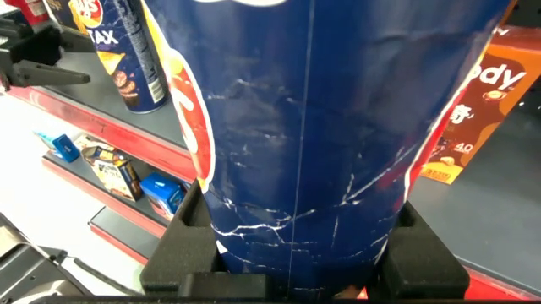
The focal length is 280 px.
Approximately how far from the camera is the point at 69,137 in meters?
0.886

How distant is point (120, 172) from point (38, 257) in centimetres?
33.6

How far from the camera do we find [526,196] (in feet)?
1.048

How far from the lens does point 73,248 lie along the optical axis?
1437mm

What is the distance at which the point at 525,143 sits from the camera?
37.6cm

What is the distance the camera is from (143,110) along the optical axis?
42.6cm

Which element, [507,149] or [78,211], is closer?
[507,149]

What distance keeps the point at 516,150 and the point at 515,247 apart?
0.506 ft

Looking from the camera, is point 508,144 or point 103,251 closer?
point 508,144

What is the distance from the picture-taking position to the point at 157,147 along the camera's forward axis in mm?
392

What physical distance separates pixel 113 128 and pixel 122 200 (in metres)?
0.458

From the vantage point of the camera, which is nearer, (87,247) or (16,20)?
(16,20)

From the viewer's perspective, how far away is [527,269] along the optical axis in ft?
0.868

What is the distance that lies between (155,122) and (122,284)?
4.259 ft

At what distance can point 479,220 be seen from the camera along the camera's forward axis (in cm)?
29.9

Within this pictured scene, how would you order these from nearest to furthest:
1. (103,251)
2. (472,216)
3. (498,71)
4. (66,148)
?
(498,71)
(472,216)
(66,148)
(103,251)

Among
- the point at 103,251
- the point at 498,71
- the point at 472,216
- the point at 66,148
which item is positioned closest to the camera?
the point at 498,71

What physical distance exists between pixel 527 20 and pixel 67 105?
0.670 m

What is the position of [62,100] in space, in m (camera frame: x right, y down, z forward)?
(-0.356, -0.092, 0.469)

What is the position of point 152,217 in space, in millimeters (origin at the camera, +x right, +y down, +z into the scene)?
(-328, 177, 767)

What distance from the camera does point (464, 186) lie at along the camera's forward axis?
12.98 inches

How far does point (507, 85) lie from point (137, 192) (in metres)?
0.810

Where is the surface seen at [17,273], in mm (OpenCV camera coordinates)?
(-337, 158, 366)
